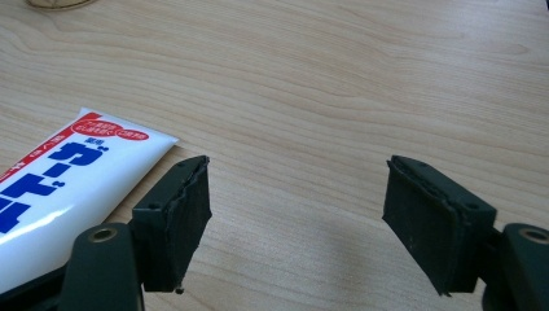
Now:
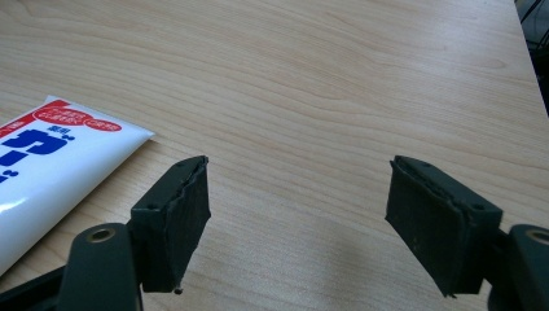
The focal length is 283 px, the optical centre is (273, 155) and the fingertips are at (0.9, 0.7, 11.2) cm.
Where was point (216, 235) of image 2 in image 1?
[239, 233]
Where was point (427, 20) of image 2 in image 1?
[445, 6]
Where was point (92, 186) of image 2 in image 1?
[126, 191]
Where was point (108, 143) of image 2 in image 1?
[137, 151]
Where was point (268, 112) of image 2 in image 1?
[284, 112]
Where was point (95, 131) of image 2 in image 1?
[125, 141]
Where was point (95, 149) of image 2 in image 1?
[126, 158]
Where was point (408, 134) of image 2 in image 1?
[423, 128]
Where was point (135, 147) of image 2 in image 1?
[162, 153]
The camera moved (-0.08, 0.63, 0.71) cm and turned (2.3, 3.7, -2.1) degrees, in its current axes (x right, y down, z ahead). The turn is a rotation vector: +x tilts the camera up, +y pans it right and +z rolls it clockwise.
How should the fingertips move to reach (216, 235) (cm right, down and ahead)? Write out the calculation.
Match in image 1: (239, 233)
Lens distortion: small
Without the rotation = (239, 233) rotated by (-2.3, -3.7, 2.1) degrees = (217, 245)
Shift in y = 245 - 235 = 10 px
Pixels from centre = 245 - 155 = 90 px
Depth = (focal length * move down - pixels from centre * move ahead) / shift = (283 * 0.63 - 90 * 0.71) / 10 = (178.29 - 63.9) / 10 = 114.39 / 10 = 11.4 cm
Right of the camera = (x - centre x) * depth / focal length = (216 - 273) * 11.4 / 283 = -2.3 cm
Down from the camera = (y - centre y) * depth / focal length = (235 - 155) * 11.4 / 283 = 3.2 cm
From the fingertips = (right, down, depth) - fingertips = (-2.3, 3.2, 11.4) - (0.9, 0.7, 11.2) = (-3.2, 2.5, 0.2) cm
If I closed now, would that point be between the fingertips? no
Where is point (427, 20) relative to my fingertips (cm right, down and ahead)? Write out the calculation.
Match in image 1: (445, 6)
Lens distortion: small
Without the rotation = (445, 6) rotated by (-2.3, -3.7, 2.1) degrees = (423, 31)
Shift in y = 31 - 20 = 11 px
Pixels from centre = 31 - 155 = -124 px
Depth = (focal length * move down - pixels from centre * move ahead) / shift = (283 * 0.63 - (-124) * 0.71) / 11 = (178.29 - (-88.04)) / 11 = 266.33 / 11 = 24.2 cm
Right of the camera ~ 13.3 cm
Down from the camera ~ -11.7 cm
From the fingertips = (right, down, depth) - fingertips = (13.3, -11.7, 24.2) - (0.9, 0.7, 11.2) = (12.4, -12.4, 13.0) cm
If I closed now, would that point be between the fingertips? no
